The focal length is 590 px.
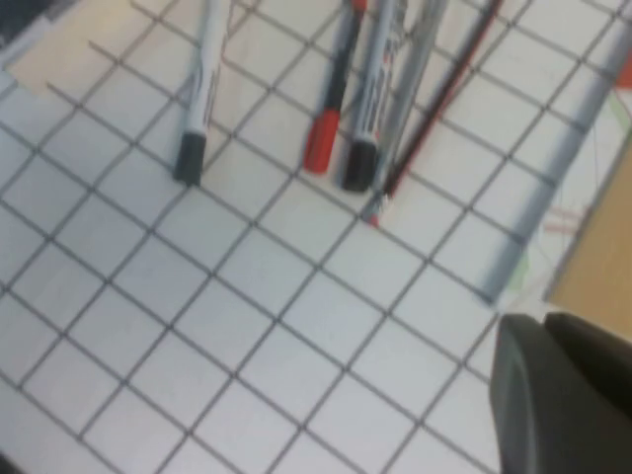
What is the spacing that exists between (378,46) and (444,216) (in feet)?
0.374

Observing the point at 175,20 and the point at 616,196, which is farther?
the point at 175,20

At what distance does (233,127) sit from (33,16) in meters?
0.154

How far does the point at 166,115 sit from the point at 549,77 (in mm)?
237

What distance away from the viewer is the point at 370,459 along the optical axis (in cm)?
31.3

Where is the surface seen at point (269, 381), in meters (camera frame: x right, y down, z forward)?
(-0.022, 0.076, 0.329)

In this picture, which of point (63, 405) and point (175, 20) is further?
point (175, 20)

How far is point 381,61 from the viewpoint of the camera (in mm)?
364

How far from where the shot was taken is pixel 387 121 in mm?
363

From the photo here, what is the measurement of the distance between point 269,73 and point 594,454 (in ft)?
1.143

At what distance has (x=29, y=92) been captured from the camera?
0.392 m

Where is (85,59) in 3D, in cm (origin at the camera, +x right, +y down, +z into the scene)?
(-14.7, -12.1, 39.6)

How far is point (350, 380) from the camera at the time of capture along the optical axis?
1.063 ft

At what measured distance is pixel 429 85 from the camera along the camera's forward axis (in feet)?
1.211

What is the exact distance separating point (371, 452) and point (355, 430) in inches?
0.54

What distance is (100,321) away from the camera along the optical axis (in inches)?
13.67

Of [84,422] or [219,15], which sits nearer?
[84,422]

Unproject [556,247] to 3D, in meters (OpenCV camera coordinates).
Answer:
(0.131, 0.002, 0.316)

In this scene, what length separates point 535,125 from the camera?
355 mm

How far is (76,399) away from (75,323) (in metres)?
0.043

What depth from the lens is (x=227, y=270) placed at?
0.349m
